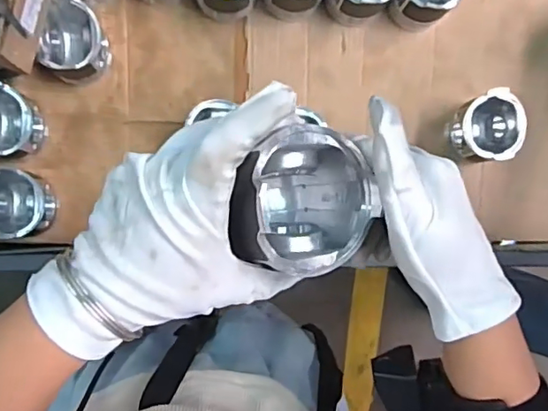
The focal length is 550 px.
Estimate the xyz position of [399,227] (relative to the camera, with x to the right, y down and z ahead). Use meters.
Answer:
(0.065, 0.012, 0.287)

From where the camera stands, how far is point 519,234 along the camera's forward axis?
814mm

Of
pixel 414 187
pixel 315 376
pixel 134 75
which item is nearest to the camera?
pixel 414 187

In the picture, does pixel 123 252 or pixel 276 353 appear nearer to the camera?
pixel 123 252

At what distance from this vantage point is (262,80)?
0.770m

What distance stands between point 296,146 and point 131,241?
0.330 ft

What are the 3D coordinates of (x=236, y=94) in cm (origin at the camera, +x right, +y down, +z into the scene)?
(-5.0, -14.5, 76.8)

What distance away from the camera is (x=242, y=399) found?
442mm

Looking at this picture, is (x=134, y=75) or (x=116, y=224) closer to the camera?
(x=116, y=224)

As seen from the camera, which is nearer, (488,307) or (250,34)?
(488,307)

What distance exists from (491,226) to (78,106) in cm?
60.2

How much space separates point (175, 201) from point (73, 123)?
20.69 inches

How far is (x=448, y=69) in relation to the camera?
0.799m

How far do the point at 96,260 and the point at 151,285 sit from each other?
0.105ft

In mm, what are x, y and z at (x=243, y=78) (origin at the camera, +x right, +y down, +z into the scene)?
(-40, -166, 769)

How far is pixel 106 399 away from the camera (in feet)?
1.456

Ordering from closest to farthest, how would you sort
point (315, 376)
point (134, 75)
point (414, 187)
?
point (414, 187) < point (315, 376) < point (134, 75)

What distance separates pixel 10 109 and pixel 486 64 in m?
0.634

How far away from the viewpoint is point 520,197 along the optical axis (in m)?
0.807

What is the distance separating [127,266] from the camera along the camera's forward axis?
0.282 m

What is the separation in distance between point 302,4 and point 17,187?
0.428 meters

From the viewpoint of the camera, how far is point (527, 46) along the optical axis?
0.800 meters

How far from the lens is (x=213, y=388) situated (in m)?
0.441
